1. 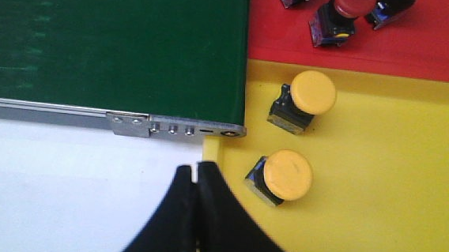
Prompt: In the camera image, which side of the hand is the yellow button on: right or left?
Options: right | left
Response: right

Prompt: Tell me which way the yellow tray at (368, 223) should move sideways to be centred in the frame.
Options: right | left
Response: left

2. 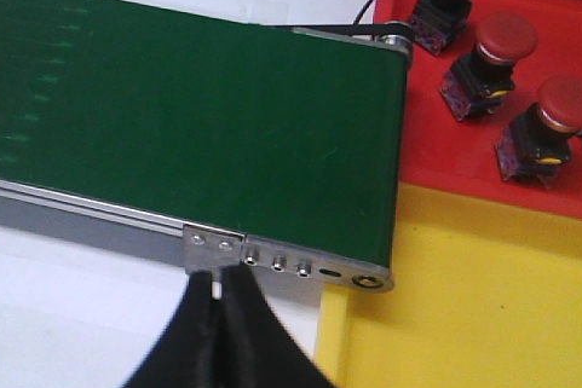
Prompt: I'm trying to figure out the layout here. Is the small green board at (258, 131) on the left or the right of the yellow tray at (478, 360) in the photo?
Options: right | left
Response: left

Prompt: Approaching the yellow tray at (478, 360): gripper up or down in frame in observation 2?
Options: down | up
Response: down

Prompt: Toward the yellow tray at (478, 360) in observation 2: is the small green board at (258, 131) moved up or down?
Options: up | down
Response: down

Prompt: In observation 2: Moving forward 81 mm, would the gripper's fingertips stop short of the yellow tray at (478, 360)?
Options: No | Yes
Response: Yes

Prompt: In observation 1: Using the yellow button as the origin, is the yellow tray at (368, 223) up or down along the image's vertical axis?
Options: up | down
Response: down

